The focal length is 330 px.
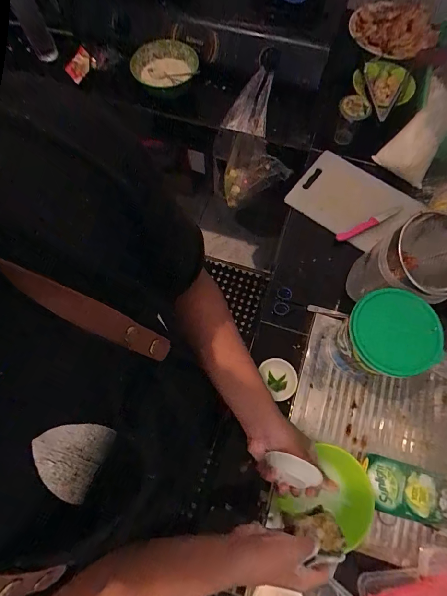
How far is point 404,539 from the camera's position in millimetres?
562

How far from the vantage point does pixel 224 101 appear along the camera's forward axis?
0.970 metres

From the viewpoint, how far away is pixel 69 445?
0.232 m

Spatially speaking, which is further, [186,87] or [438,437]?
[186,87]

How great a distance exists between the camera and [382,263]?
571 mm

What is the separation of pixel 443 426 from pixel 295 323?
32.3cm

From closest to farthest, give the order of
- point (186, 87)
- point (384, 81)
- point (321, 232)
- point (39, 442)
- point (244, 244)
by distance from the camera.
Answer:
point (39, 442), point (321, 232), point (384, 81), point (186, 87), point (244, 244)

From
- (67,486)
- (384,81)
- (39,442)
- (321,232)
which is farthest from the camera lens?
(384,81)

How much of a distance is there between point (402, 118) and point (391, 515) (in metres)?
0.861

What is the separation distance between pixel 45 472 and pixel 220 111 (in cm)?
104.4

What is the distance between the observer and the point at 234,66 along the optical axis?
2.951 ft

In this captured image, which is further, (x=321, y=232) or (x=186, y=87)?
(x=186, y=87)

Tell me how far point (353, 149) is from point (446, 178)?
252 millimetres

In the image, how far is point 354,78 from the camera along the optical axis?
2.938ft

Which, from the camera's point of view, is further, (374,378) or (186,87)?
(186,87)

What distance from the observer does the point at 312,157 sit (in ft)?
2.794

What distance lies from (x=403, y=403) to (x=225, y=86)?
934 mm

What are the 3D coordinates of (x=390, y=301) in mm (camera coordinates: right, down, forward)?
(264, 6, 525)

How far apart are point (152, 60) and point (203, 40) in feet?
0.533

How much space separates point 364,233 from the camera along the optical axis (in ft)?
2.431

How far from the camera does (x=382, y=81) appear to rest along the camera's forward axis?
92.3 centimetres

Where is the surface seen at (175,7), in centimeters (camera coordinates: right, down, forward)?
(-13.5, -82.2, 93.7)

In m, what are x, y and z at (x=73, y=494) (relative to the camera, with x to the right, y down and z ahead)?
(-0.110, 0.143, 0.242)
